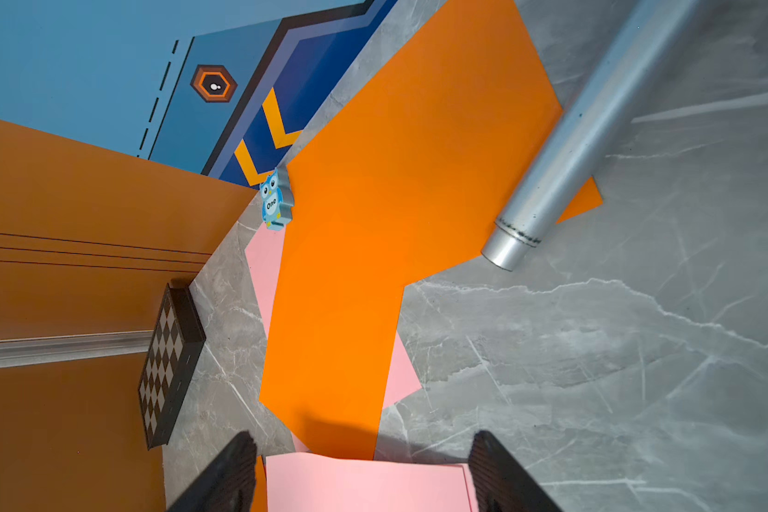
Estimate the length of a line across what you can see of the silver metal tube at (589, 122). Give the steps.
Physical size ≈ 2.8 cm
Edges: (569, 108), (611, 138)
Size in the image = √((611 − 569)² + (138 − 108)²) = 52 px
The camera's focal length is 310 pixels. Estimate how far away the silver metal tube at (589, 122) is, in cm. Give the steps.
Distance from the camera = focal length × physical size / size in the image = 310 × 2.8 / 52 = 16.7 cm
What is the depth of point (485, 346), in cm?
23.6
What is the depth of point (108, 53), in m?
0.30
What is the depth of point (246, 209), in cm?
51.6
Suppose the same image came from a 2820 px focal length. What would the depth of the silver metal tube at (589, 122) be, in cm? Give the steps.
Distance from the camera = focal length × physical size / size in the image = 2820 × 2.8 / 52 = 151.8 cm
